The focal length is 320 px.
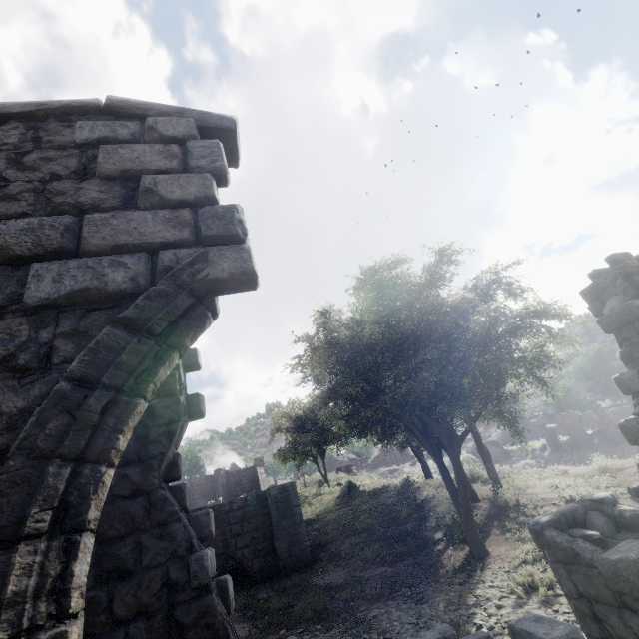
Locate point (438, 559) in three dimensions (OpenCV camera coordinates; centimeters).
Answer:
(378, 760, 1012)

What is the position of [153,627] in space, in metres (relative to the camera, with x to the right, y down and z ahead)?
(-1.83, 3.39, 3.52)

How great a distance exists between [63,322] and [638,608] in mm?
6570

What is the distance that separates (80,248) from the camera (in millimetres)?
2117

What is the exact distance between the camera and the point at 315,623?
27.0 ft

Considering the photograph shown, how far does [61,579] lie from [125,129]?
10.8ft

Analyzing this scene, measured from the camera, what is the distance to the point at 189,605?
12.0 ft

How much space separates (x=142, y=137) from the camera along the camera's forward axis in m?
2.90

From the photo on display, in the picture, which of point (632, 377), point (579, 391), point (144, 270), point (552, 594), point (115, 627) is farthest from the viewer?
point (579, 391)

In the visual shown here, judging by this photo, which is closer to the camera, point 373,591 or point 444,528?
point 373,591

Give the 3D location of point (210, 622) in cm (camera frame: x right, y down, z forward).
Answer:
(-123, 341, 359)

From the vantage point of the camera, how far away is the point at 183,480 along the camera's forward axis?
3838 centimetres

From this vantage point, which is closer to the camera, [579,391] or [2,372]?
[2,372]

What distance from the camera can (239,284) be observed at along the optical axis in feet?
7.22

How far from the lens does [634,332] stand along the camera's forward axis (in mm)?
6586

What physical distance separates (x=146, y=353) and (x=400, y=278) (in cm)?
1184

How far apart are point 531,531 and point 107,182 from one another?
725 cm

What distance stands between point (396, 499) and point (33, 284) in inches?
719

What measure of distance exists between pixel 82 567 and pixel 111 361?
951mm

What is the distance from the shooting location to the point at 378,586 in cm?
956

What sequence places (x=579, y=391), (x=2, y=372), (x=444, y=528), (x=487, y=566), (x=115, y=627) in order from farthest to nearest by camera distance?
(x=579, y=391) > (x=444, y=528) > (x=487, y=566) > (x=115, y=627) > (x=2, y=372)

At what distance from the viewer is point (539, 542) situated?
5.00 m
